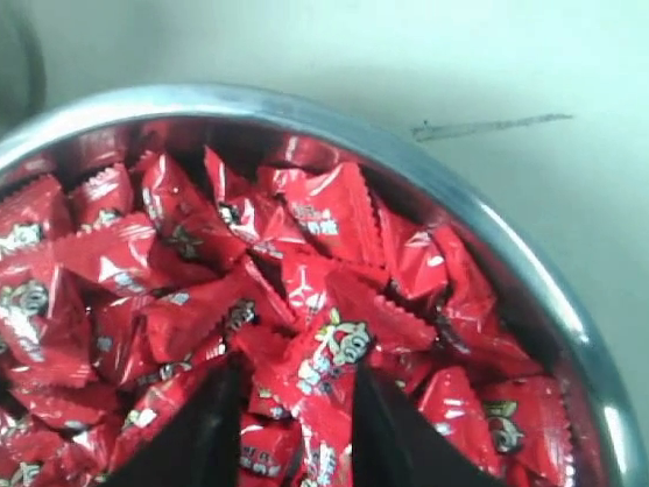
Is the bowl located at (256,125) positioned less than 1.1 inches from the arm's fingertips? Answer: no
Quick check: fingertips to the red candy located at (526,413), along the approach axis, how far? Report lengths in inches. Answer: about 0.9 inches
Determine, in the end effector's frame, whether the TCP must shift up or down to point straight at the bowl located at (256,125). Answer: up
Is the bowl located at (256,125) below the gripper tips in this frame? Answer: no
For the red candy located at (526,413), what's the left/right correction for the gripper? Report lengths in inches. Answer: right 2.3 inches
